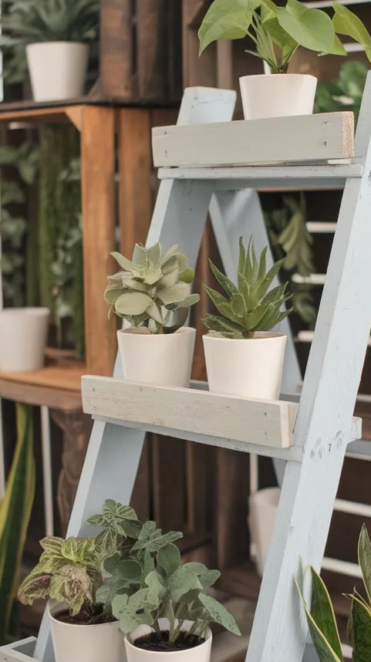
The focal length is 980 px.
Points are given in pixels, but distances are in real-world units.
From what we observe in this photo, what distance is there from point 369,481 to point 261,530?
0.84ft

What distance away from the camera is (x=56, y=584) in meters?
1.29

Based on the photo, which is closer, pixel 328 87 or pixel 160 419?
pixel 160 419

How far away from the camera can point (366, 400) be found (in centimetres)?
195

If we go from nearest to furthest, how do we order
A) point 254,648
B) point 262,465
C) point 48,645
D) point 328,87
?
point 254,648 < point 48,645 < point 328,87 < point 262,465

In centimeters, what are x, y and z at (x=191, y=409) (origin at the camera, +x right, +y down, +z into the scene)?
(1, 10, 123)

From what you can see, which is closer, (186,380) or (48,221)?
(186,380)

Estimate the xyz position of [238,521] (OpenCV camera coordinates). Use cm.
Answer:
(11, 40, 210)

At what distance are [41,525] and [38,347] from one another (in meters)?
0.54

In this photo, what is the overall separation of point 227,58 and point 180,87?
0.37 feet

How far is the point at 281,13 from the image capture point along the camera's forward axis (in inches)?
48.3

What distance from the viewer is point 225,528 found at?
206 centimetres

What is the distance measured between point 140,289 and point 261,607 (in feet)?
1.41

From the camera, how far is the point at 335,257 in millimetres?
1187

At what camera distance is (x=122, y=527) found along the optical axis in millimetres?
1317

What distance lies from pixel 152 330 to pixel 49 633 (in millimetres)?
449

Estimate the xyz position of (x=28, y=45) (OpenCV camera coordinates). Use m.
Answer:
(-0.33, -0.60, 2.07)

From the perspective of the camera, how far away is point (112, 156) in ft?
6.34

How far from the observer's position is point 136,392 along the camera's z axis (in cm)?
129

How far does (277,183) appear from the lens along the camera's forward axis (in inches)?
58.6

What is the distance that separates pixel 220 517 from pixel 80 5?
1111mm

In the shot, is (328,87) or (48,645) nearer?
(48,645)

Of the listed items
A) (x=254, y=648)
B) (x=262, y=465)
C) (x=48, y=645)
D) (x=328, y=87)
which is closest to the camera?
(x=254, y=648)
